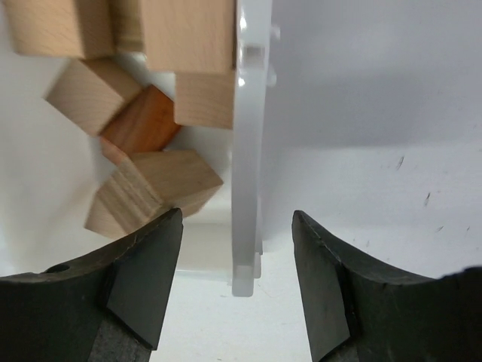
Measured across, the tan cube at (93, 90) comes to 0.033 m.
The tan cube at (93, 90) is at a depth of 0.150 m.
